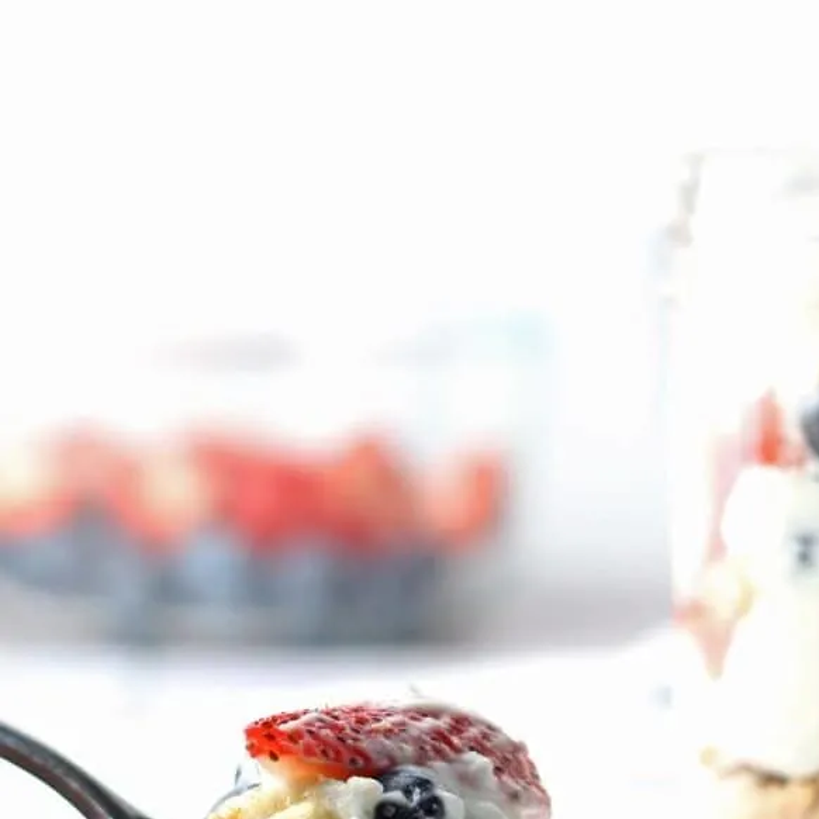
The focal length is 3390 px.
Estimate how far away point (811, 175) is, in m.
0.545
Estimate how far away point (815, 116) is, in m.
0.551
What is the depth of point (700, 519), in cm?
56.0
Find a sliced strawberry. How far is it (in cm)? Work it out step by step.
Pixel: (390, 747)
Edges: (246, 731), (534, 764)
Size in the image = √((534 − 246)² + (764 − 731)²) = 290 px
Real size ≈ 4.0 cm
Distance from the camera = focal length × real size / size in the image = 3390 × 4.0 / 290 = 46.8 cm
